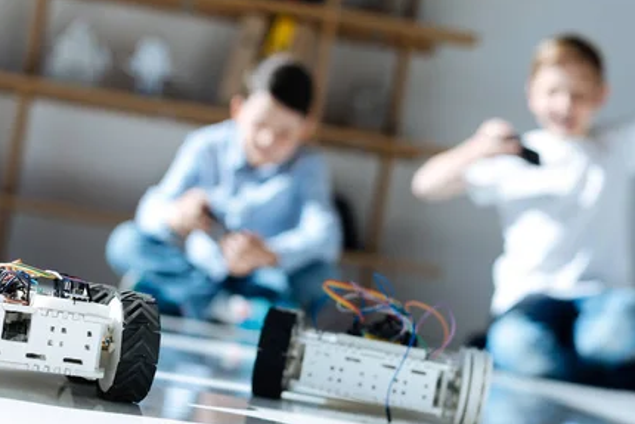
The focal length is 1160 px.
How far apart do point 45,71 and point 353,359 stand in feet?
9.25

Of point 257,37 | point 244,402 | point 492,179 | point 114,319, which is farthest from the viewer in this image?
point 257,37

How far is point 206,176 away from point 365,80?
1.18 meters

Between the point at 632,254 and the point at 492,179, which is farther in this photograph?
the point at 632,254

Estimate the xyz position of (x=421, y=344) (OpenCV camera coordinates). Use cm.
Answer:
(15, 20, 170)

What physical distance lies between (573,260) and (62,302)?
2.29m

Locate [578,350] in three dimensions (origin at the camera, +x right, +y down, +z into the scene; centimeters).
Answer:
(71, 38, 320)

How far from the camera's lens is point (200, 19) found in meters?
4.25

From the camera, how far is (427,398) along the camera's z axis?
5.21 feet

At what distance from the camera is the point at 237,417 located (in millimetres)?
1364

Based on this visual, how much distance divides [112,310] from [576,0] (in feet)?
11.4

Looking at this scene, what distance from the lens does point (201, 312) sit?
334 centimetres

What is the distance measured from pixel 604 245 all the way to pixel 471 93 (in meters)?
1.20

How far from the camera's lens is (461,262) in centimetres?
435

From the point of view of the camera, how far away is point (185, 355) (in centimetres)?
220

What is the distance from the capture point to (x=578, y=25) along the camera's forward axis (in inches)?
174

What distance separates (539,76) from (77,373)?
2.34m

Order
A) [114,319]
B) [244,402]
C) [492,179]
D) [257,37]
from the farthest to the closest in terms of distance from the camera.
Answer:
1. [257,37]
2. [492,179]
3. [244,402]
4. [114,319]

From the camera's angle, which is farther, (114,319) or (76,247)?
(76,247)

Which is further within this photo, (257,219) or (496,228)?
(496,228)

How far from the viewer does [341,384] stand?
5.21 ft

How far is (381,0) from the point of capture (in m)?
4.32

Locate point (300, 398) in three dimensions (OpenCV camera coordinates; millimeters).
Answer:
(-25, 279, 1730)
